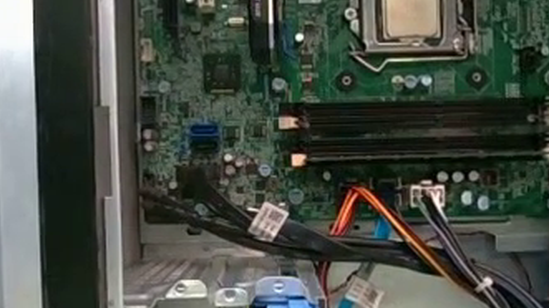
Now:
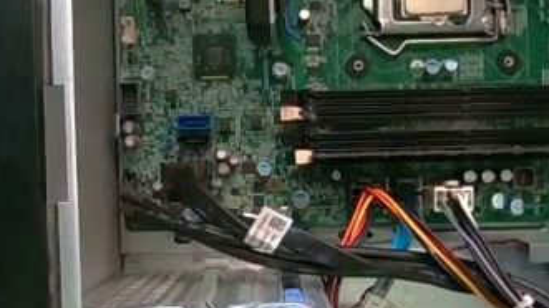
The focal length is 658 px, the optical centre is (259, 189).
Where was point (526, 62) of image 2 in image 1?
[492, 77]
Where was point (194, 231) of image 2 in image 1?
[206, 222]
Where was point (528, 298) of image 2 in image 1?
[488, 280]
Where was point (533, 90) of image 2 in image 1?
[497, 102]
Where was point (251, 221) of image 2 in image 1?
[254, 214]
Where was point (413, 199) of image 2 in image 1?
[393, 196]
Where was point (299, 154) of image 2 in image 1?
[295, 158]
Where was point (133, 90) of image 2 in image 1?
[152, 102]
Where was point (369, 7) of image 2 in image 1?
[355, 30]
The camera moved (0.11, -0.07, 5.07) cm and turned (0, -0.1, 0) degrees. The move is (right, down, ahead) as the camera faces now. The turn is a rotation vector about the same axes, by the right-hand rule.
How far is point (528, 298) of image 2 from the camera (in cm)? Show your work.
In image 1: (488, 280)
Lens distortion: small
With the camera's turn undone = (488, 280) rotated by (0, 0.1, 0) degrees = (489, 280)
Shift in x = 489 - 528 = -39 px
Pixels from centre = 489 - 259 = 230 px
Depth = (focal length * move right - pixels from centre * move ahead) / shift = (658 * 0.11 - 230 * 5.07) / (-39) = (72.38 - 1166.1) / (-39) = -1093.72 / (-39) = 28.0 cm
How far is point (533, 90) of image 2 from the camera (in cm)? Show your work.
In image 1: (497, 102)
Lens distortion: small
With the camera's turn undone = (497, 102) rotated by (0, 0.1, 0) degrees = (498, 102)
Shift in x = 498 - 533 = -35 px
Pixels from centre = 498 - 259 = 239 px
Depth = (focal length * move right - pixels from centre * move ahead) / shift = (658 * 0.11 - 239 * 5.07) / (-35) = (72.38 - 1211.73) / (-35) = -1139.35 / (-35) = 32.6 cm
